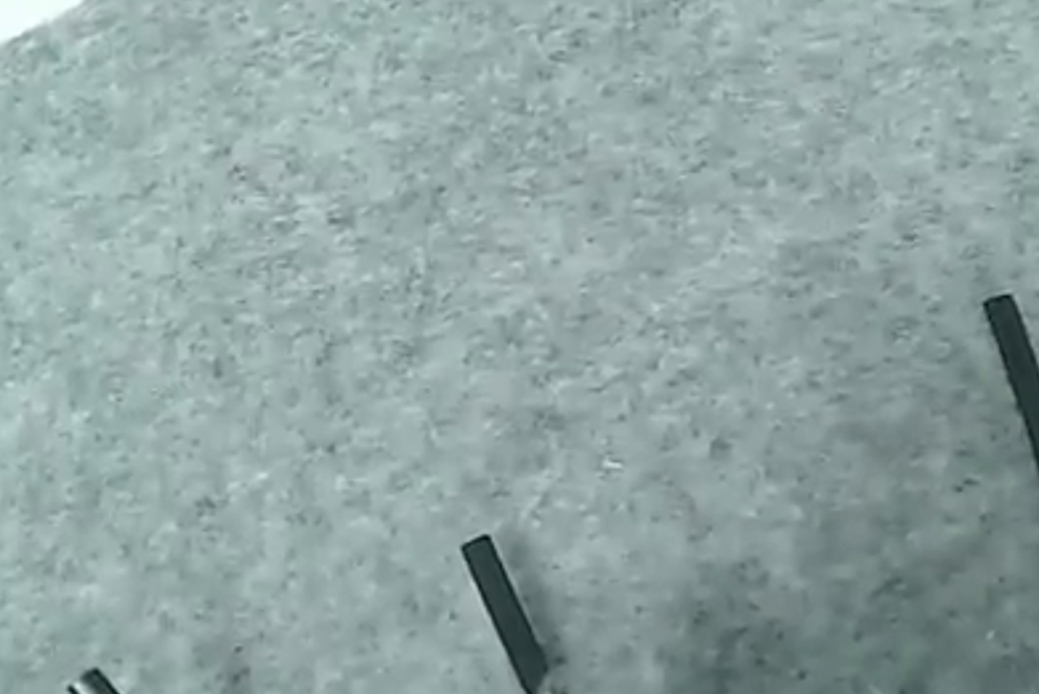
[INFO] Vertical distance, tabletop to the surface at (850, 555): 0.000 meters
